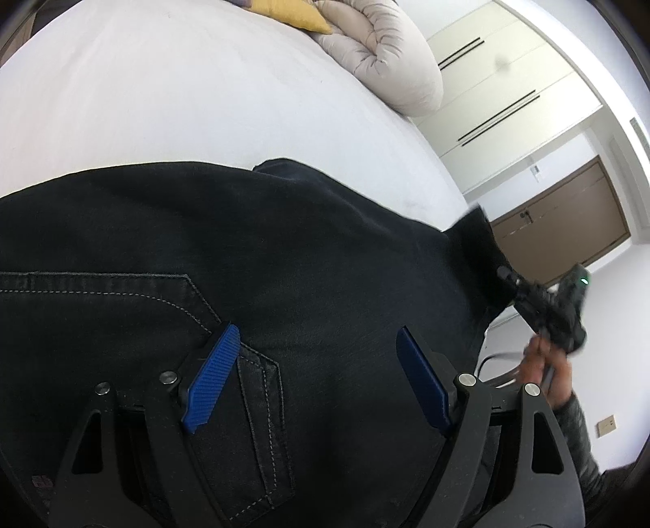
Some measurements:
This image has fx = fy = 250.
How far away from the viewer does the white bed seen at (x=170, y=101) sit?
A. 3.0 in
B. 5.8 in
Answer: B.
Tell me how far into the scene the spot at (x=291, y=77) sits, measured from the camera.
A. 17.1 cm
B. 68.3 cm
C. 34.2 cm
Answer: C.
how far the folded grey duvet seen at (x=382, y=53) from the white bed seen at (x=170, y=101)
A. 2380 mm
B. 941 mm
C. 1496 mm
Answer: B.
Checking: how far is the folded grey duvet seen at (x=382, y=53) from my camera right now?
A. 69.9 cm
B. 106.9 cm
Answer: A.
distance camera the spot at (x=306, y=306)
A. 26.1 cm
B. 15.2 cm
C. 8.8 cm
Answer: B.
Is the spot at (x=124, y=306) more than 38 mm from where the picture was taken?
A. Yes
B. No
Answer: A.
